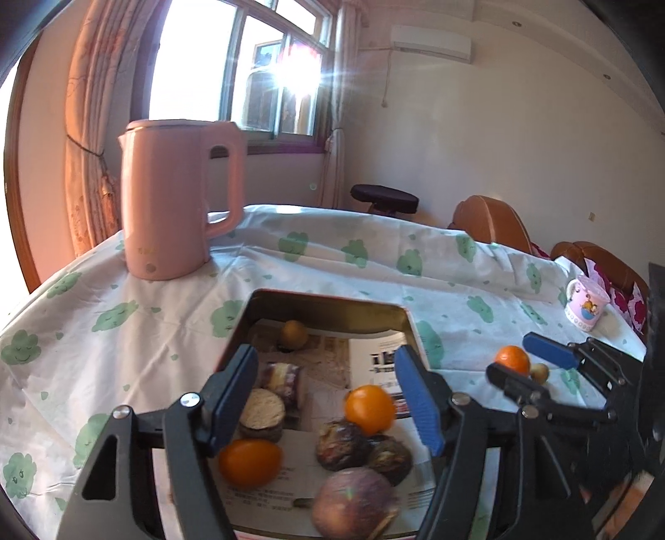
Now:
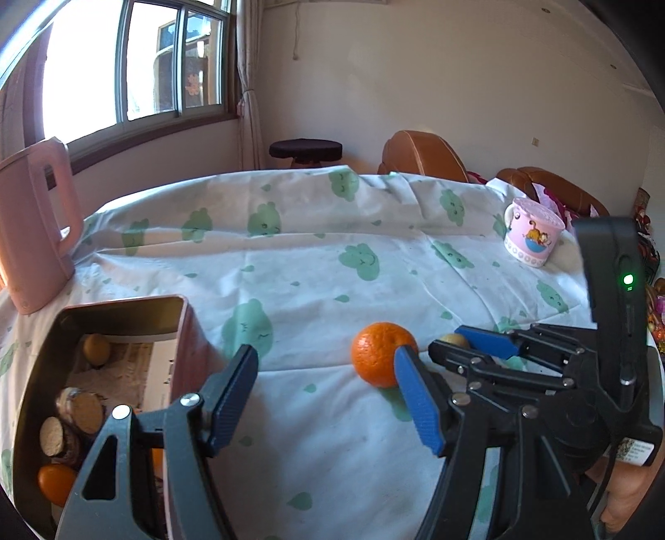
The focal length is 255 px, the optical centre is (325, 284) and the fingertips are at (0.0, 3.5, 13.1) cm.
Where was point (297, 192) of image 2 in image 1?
[435, 247]
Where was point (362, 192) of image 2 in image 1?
[478, 257]
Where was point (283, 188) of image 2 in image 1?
[424, 240]
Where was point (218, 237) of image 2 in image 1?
[378, 268]
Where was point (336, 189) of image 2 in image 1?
[460, 250]
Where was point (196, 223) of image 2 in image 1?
[354, 250]
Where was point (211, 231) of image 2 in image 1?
[370, 261]
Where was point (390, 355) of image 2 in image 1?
[521, 363]
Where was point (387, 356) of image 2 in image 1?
[519, 363]
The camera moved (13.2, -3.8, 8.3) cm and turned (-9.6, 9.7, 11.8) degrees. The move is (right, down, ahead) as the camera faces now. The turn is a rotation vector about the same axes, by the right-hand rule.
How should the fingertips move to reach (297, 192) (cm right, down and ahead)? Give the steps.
Match in image 1: (435, 247)
Lens distortion: too large to triangulate
Depth: about 32.8 cm
Right of the camera: about -3.7 cm
Down from the camera: about -12.4 cm
From the fingertips = (right, down, depth) - fingertips = (-3.7, -12.4, 32.8) - (0.0, 3.5, 13.1) = (-3.7, -15.9, 19.7) cm
Between the fingers? no
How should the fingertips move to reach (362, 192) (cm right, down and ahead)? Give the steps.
Match in image 1: (478, 257)
Lens distortion: too large to triangulate
Depth: about 33.6 cm
Right of the camera: about 5.1 cm
Down from the camera: about -12.8 cm
From the fingertips = (right, down, depth) - fingertips = (5.1, -12.8, 33.6) - (0.0, 3.5, 13.1) = (5.1, -16.3, 20.5) cm
Between the fingers? no
